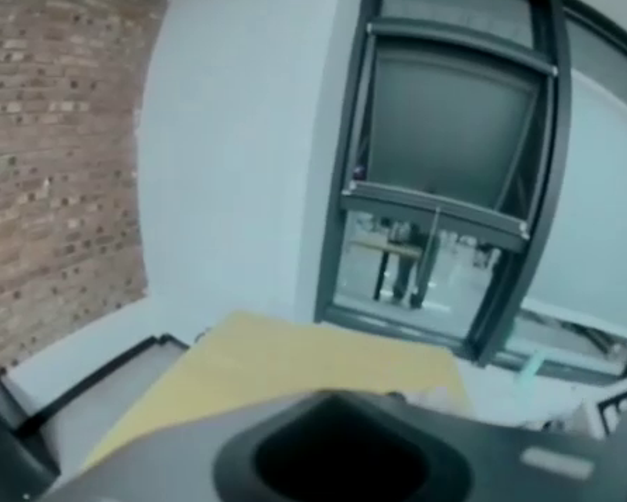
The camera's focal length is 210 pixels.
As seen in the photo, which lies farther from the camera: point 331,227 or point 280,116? point 331,227
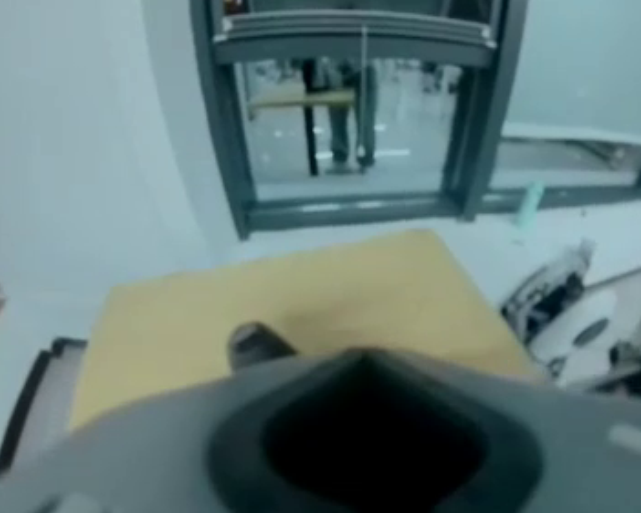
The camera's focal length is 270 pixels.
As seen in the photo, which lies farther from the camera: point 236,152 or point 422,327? point 236,152
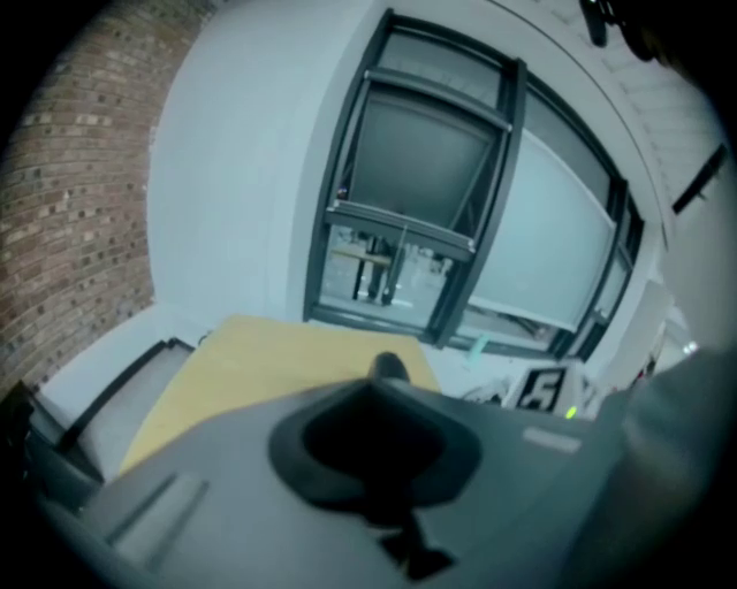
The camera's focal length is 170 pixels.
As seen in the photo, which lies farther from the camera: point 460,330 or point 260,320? point 460,330
